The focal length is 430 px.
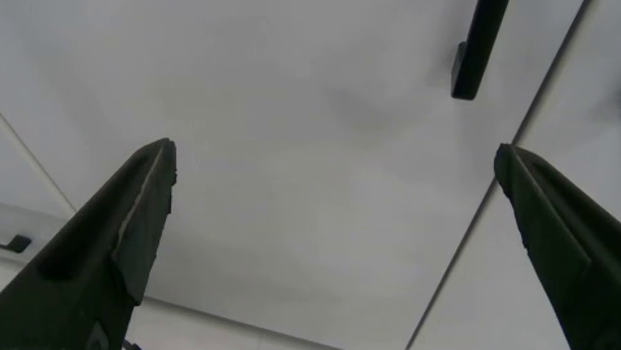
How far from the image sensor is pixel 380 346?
1.774 ft

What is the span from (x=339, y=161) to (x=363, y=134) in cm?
3.4

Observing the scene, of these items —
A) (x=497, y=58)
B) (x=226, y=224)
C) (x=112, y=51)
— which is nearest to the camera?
(x=497, y=58)

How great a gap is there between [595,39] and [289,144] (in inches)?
7.13

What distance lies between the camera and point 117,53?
26.3 cm

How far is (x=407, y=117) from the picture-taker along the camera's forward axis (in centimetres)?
25.2

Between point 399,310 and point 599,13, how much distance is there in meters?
0.343

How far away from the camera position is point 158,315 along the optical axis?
70.1cm

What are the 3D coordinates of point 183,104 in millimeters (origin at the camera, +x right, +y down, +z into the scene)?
(-86, -48, 286)

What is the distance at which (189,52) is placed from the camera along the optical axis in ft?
0.814

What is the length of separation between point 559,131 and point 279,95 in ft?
0.526

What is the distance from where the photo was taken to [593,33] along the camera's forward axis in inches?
7.45

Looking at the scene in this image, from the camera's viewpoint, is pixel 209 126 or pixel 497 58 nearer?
pixel 497 58

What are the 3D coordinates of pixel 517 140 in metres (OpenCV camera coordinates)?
(0.120, -0.020, 0.246)

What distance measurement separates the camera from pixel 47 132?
352mm

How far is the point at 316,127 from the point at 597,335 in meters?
0.207

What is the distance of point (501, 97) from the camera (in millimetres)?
226

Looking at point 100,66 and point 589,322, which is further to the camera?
point 100,66

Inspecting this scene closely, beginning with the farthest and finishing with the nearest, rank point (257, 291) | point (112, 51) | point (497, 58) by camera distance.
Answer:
point (257, 291) → point (112, 51) → point (497, 58)

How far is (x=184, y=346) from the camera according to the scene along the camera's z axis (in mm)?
672

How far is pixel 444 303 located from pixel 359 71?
27.7cm

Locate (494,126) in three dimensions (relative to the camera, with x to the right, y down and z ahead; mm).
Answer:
(105, -28, 242)

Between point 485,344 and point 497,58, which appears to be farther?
point 485,344
